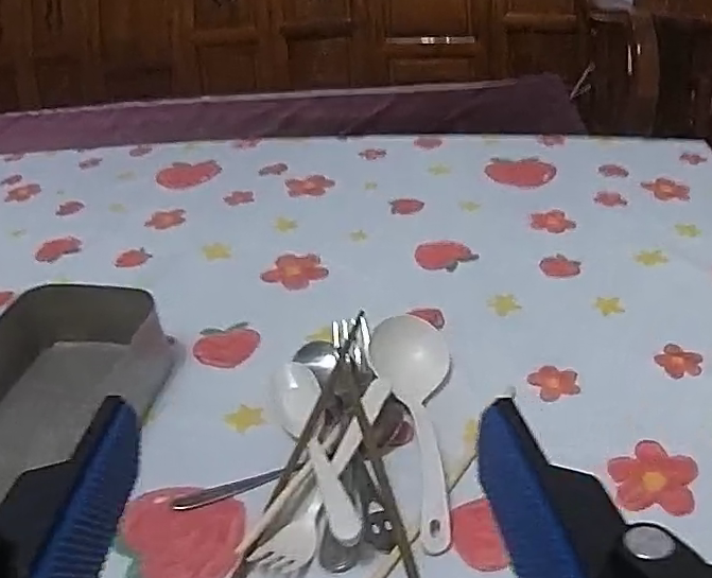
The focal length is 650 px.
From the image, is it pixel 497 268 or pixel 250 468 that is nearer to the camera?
pixel 250 468

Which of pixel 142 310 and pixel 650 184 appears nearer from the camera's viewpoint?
pixel 142 310

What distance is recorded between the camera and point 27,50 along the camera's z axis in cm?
151.2

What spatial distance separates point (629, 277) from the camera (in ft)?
1.654

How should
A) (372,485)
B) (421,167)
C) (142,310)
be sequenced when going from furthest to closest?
(421,167)
(142,310)
(372,485)

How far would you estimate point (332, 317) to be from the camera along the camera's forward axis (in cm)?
49.5

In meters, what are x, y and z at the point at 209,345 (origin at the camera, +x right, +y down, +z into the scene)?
(-0.107, 0.042, 0.474)

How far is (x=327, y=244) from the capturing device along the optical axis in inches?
23.12

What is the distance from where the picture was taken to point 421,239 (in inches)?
22.93

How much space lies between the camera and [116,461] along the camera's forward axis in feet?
0.335

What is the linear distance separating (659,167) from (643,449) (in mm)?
430

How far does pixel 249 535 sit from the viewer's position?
32.5 cm

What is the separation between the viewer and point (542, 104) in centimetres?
118.2

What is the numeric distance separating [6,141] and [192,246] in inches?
40.72

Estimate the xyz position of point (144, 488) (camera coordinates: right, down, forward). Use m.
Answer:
(-0.123, 0.119, 0.360)

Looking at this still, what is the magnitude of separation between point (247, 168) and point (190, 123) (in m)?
0.597

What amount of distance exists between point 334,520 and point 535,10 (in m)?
1.254

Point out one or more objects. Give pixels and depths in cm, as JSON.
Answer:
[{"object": "utensils", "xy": [356, 447], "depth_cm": 36.4}]
